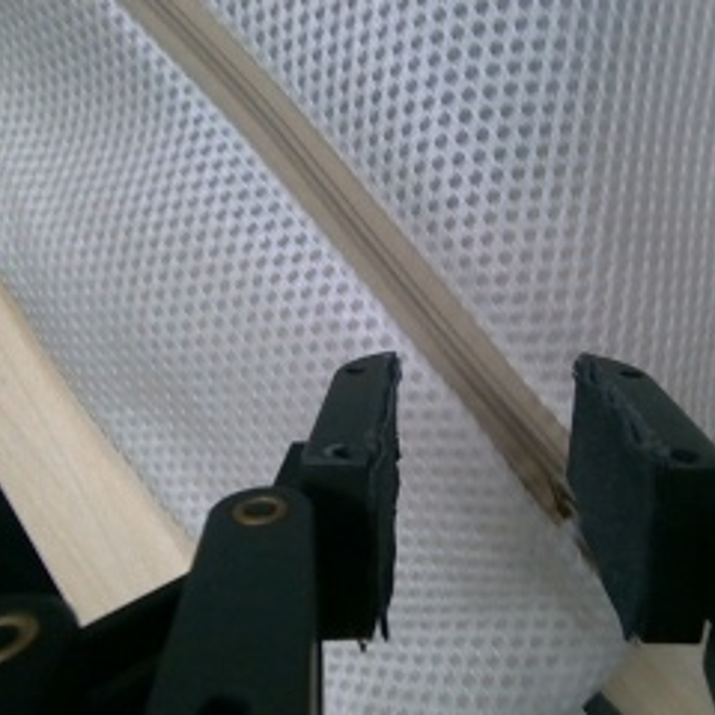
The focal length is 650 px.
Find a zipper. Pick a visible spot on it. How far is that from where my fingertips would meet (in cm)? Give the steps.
Where the fingertips would meet: pixel (473, 395), depth ≈ 11.2 cm
Zipper: pixel (344, 224), depth ≈ 13.8 cm
Forward = object depth - fingertip depth = 13.8 - 11.2 = 2.6 cm
Right of the fingertips ≈ -2.5 cm
Down from the fingertips ≈ -3.5 cm
Total distance = sqrt(forward^2 + right^2 + down^2) = sqrt(2.6^2 + (-2.5)^2 + (-3.5)^2) = 5.0 cm
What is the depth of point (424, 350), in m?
0.125
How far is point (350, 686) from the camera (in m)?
0.142
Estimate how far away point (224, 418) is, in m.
0.160
